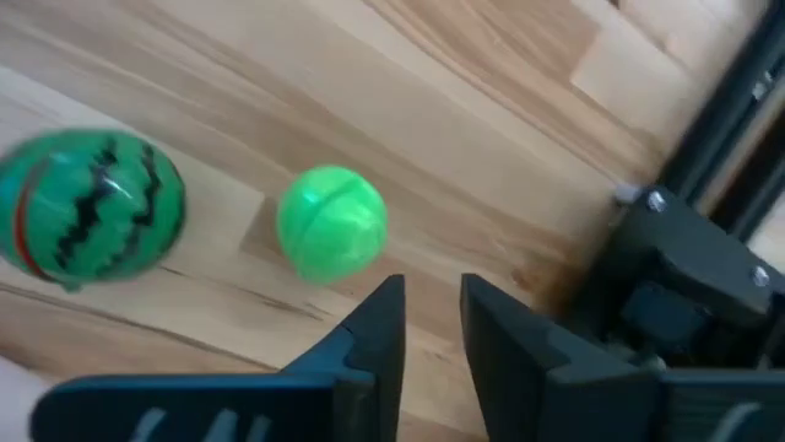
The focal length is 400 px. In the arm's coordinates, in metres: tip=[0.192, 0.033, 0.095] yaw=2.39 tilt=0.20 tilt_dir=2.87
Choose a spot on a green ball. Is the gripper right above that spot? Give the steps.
Green ball: pixel (331, 224)
Spot straight below the gripper: (392, 220)
Gap right in the image ~ -0.027 m
Gap up in the image ~ 0.003 m
Image right, in the arm's axes = (cos(yaw), sin(yaw)) = (cos(2.39), sin(2.39)) = (-0.731, 0.683)
Image up, in the arm's axes = (-sin(yaw), cos(yaw)) = (-0.683, -0.731)
Move = gap right * image right + gap up * image up = -0.027 * (-0.731, 0.683) + 0.003 * (-0.683, -0.731) = (0.018, -0.021) m
New position = tip + move = (0.192, 0.033) + (0.018, -0.021) = (0.210, 0.012) m
Distance to move = sqrt(0.018**2 + (-0.021)**2) = 0.028 m
Lined up (within 0.02 m)? 0.028 >= 0.02, so no
